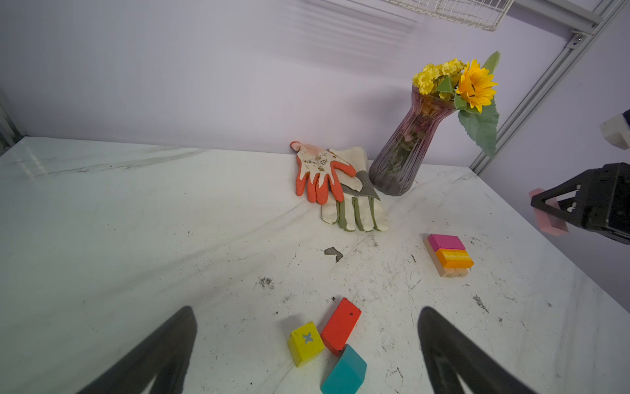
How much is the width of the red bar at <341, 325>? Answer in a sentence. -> The red bar at <341, 325> has a width of 1.2 in.
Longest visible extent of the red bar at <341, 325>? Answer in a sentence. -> Measured along its longest side, the red bar at <341, 325> is about 2.4 in.
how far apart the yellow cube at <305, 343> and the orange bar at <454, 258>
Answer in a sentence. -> Taking depth into account, the yellow cube at <305, 343> and the orange bar at <454, 258> are 11.8 in apart.
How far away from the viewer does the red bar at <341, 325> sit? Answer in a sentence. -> In this image, the depth of the red bar at <341, 325> is roughly 11.0 in.
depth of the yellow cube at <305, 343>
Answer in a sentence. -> The camera sees the yellow cube at <305, 343> at a depth of 9.6 in.
